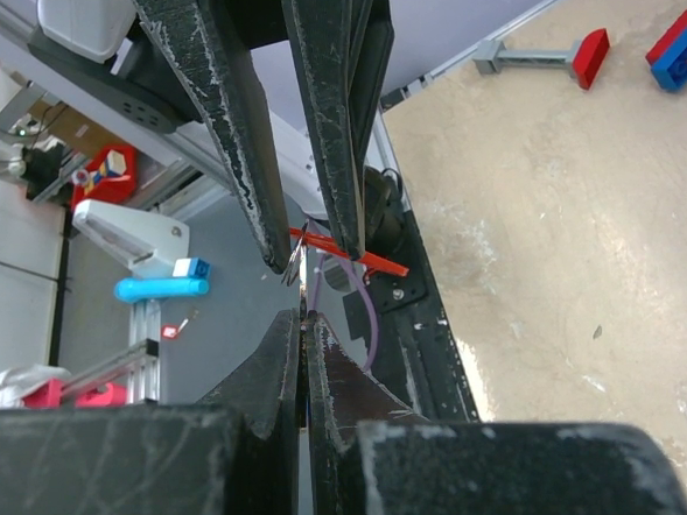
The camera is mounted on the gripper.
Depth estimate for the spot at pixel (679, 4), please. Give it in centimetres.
about 60.7 cm
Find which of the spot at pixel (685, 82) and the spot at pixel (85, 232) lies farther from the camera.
the spot at pixel (85, 232)
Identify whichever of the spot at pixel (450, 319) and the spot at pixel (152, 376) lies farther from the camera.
the spot at pixel (152, 376)
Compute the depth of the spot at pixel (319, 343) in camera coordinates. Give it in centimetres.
about 11.2 cm
